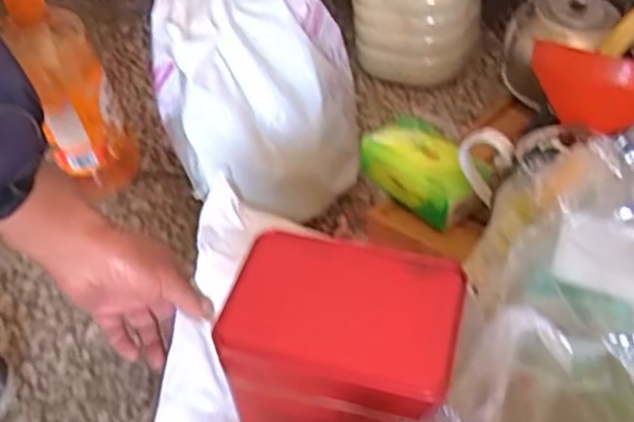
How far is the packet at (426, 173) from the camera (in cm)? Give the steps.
Opposite edges: (373, 131), (472, 211)
Real size ≈ 11.8 cm
Apparent size = √((472 - 373)² + (211 - 131)²) = 127 px
Focal length ≈ 640 px
Depth = focal length · real size / apparent size = 640 · 11.8 / 127 = 59.5 cm
